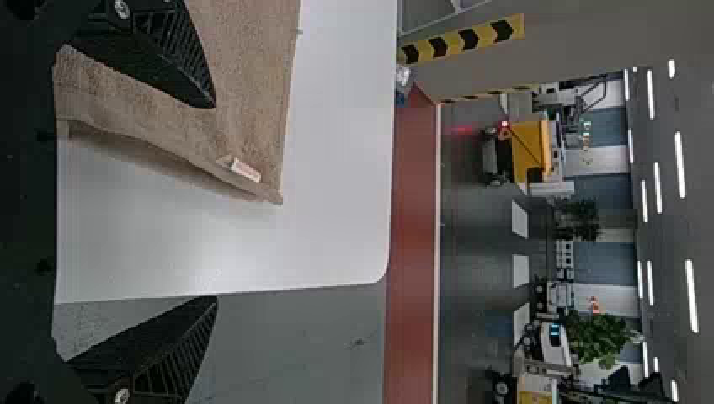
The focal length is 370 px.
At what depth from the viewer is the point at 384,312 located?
7.273ft

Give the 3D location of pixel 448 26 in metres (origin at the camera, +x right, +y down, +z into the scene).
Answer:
(0.522, -1.057, 2.204)

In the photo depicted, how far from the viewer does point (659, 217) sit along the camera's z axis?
8.812m

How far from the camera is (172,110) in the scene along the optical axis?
0.244 m

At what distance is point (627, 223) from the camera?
12.668 m

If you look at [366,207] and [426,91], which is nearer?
[366,207]

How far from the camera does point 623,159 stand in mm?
12735

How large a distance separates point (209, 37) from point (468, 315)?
4020 mm

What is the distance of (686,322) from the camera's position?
7.006 metres

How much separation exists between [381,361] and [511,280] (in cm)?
444.8

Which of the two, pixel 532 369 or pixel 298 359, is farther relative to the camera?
pixel 532 369

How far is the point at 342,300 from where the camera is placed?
1.819 m

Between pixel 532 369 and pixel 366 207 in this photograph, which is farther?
pixel 532 369

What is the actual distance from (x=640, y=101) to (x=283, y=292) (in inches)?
483.18

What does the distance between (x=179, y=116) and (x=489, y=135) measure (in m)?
4.827

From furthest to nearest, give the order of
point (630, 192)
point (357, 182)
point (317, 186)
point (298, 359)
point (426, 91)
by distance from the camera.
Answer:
point (630, 192), point (426, 91), point (298, 359), point (357, 182), point (317, 186)

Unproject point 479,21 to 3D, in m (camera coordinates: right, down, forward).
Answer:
(0.678, -1.045, 2.115)

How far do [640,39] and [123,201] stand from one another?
2.677m

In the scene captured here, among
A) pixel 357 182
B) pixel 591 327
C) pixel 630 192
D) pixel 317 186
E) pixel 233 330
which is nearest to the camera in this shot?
pixel 317 186

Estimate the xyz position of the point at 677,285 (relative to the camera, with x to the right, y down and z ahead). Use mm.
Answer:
(6577, 1773, 7559)

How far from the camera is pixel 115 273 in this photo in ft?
0.693

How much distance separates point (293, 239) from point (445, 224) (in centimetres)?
308.5

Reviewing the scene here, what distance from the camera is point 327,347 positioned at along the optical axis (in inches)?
66.85
